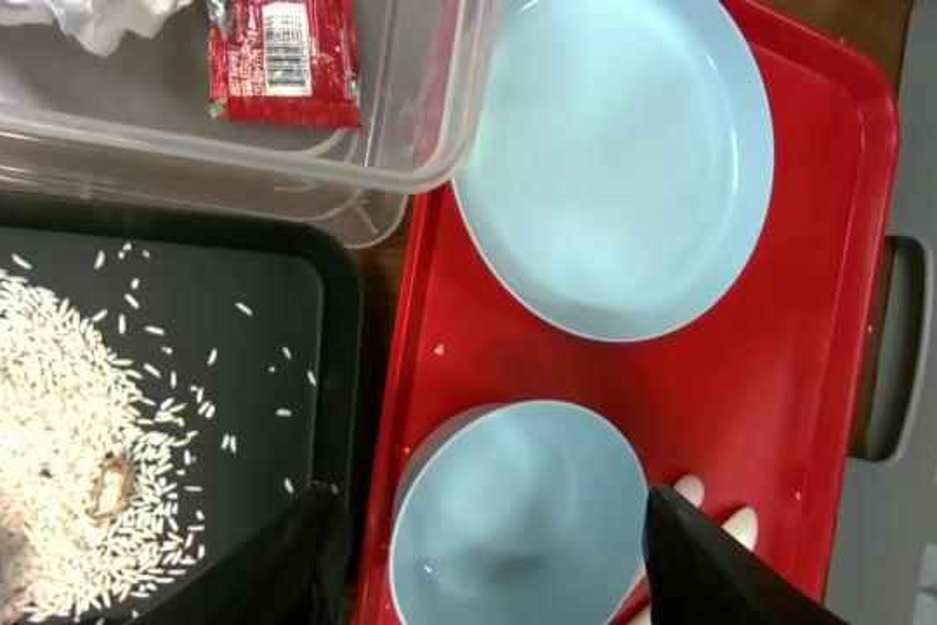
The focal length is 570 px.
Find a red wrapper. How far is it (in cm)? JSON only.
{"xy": [285, 59], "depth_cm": 21.3}
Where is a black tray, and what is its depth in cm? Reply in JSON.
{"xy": [224, 261], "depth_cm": 22.3}
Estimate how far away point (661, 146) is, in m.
0.298
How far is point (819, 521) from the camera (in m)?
0.361
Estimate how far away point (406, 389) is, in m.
0.255
